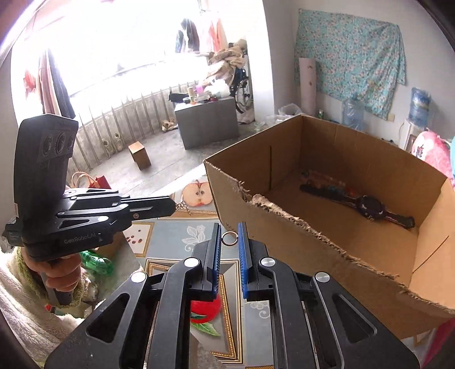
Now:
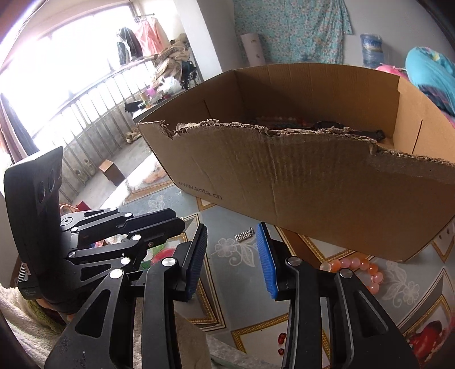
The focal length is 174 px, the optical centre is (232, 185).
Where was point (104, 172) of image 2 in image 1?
[132, 152]
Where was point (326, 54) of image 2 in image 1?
[375, 98]
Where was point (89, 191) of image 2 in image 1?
[111, 165]
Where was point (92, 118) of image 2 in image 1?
[134, 96]
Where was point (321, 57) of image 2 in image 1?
[370, 100]
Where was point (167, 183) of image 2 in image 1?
[209, 214]
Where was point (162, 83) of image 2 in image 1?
[212, 83]
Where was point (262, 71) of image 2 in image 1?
[330, 128]
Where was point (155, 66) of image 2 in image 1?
[209, 64]
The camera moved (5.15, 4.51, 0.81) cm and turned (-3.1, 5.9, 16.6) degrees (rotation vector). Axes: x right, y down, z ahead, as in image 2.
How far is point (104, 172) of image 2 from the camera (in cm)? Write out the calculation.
Same point in image 1: (132, 152)
Lens distortion: too large to triangulate
Depth: about 117.9 cm
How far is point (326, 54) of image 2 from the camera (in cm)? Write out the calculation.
Same point in image 1: (375, 98)
Lens distortion: too large to triangulate
Depth: about 128.1 cm
